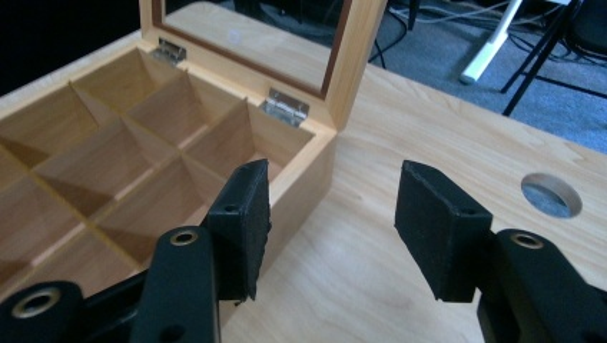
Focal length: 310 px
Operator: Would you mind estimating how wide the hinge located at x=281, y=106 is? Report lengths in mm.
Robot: 18 mm
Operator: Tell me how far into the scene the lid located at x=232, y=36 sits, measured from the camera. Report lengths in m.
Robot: 0.302 m
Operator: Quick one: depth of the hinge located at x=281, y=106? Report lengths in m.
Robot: 0.245 m
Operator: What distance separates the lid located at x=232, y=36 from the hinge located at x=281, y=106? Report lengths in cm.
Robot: 11.2 cm
